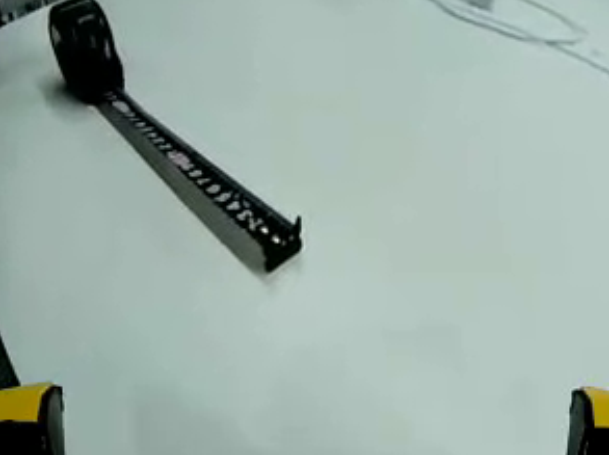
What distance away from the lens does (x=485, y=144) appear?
0.280 metres

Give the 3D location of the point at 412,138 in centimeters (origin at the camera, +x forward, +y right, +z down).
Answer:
(28.5, 7.3, -5.9)

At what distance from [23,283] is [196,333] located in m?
0.110

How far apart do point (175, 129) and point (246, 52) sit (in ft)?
0.391

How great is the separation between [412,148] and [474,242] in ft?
0.268

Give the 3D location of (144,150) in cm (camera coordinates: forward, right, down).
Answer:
(28.3, -10.9, -5.0)

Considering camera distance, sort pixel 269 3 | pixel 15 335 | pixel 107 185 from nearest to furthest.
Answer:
pixel 15 335, pixel 107 185, pixel 269 3

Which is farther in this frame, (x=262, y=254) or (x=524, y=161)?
(x=524, y=161)

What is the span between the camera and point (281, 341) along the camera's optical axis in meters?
0.194

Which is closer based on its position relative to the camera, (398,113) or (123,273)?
(123,273)

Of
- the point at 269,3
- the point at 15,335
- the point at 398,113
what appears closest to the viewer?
the point at 15,335

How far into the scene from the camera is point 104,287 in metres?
0.213

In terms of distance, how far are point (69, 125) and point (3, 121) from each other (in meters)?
0.084

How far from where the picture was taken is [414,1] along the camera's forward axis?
1.494ft

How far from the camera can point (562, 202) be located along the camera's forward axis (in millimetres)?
242

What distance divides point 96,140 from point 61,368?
0.177 meters

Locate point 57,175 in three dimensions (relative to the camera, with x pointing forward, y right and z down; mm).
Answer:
(269, -171, -31)

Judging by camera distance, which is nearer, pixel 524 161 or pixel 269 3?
pixel 524 161

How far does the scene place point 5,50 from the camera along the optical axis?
44.6 cm

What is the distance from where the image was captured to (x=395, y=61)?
14.00 inches

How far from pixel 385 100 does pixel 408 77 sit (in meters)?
0.042

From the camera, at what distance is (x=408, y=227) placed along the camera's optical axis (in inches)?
9.25

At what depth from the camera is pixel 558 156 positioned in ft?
0.888
